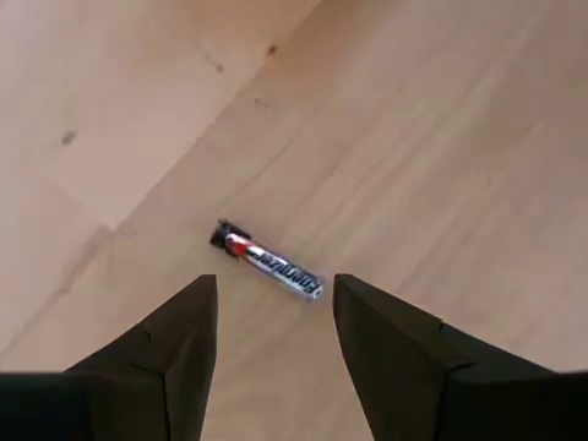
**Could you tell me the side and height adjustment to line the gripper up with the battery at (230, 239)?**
1.3 cm left / 0.1 cm up

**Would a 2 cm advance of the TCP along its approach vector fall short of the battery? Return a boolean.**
True

